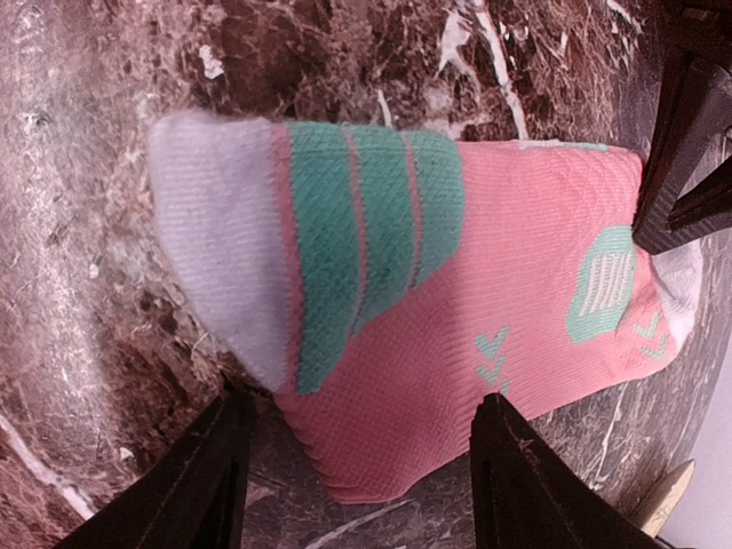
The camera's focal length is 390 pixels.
### Depth to the spot at (392,119), please. (Unit: millimeters)
Approx. 93 mm

### Could you figure out which of the spot at (79,197) and the spot at (619,426) is farther away?
The spot at (619,426)

### Need the closer of the spot at (380,189) and the spot at (447,517) to the camera.
The spot at (380,189)

### The spot at (380,189) from the spot at (619,426), distance (millimeters)?
Approx. 238 mm

### Is the spot at (48,374) less than 40 mm from the camera?
No

### What's the depth to the spot at (487,203) (millimeters)?
Approx. 93 mm

### how far is the spot at (487,203) from the spot at (447,517) in real life
(Unit: millimeters)
Approx. 130 mm

